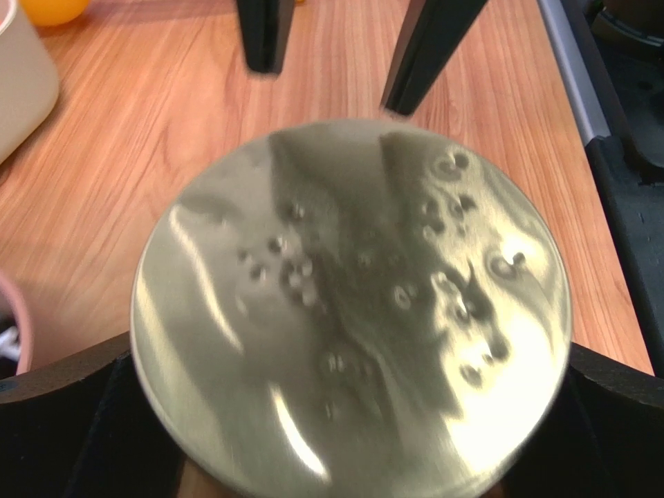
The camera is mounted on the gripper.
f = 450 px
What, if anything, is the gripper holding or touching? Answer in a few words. Nothing that can be seen.
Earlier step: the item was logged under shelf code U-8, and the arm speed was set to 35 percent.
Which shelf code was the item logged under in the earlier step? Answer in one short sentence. The item was logged under shelf code U-8.
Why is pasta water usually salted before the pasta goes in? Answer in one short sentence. Salting the water seasons the pasta as it cooks.
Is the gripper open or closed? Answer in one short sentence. The gripper is open.
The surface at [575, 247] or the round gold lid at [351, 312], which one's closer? The round gold lid at [351, 312]
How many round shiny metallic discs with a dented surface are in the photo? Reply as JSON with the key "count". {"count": 1}
